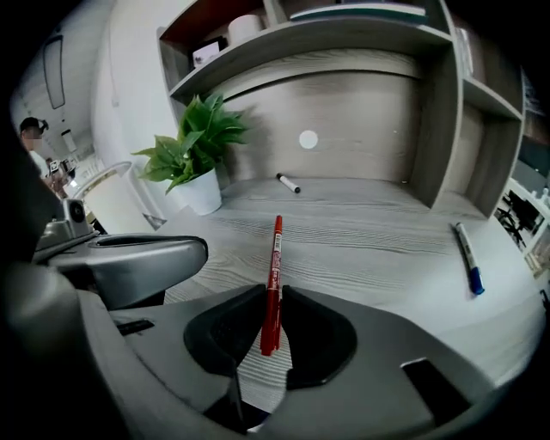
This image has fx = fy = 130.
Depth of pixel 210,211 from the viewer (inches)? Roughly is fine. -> Maybe 12 inches.
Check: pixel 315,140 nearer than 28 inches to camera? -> Yes
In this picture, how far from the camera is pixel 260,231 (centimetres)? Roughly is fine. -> About 23 centimetres.
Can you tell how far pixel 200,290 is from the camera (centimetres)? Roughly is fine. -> 15 centimetres.
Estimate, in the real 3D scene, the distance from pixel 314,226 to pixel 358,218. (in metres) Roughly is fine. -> Around 0.08 metres, point to point.
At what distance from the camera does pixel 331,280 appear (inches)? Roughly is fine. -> Close to 5 inches.
